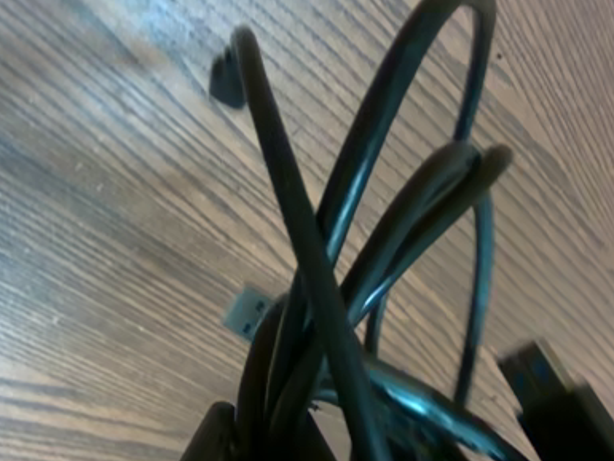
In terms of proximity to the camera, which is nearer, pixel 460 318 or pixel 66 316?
pixel 66 316

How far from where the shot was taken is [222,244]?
265 mm

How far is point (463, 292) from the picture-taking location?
0.369 meters

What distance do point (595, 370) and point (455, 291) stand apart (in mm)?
241

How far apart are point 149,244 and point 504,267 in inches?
10.02

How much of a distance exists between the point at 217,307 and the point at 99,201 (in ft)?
0.286

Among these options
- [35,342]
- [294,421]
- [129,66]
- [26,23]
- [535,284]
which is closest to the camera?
[294,421]

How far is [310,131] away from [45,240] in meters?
0.135

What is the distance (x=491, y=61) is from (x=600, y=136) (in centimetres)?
12.4

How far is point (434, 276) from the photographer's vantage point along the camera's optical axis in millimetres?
349

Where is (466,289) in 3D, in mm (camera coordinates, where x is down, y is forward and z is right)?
(41, 369, 110)

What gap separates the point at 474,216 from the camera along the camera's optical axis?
335 millimetres

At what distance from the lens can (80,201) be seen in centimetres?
22.3

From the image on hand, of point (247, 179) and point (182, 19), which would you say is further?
point (247, 179)

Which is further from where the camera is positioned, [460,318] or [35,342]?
[460,318]

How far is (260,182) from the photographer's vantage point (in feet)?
0.860

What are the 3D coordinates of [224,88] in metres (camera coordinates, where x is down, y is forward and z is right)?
(-0.064, 0.234, -0.038)

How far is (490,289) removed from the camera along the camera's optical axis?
1.248 feet

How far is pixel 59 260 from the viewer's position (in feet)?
0.750

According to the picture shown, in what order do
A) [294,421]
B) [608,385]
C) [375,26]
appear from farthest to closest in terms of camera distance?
1. [608,385]
2. [375,26]
3. [294,421]

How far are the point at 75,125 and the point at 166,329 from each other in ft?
0.377

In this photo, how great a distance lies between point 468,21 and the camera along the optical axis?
28.2 cm

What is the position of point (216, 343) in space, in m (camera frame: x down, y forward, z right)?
(0.064, 0.287, -0.052)
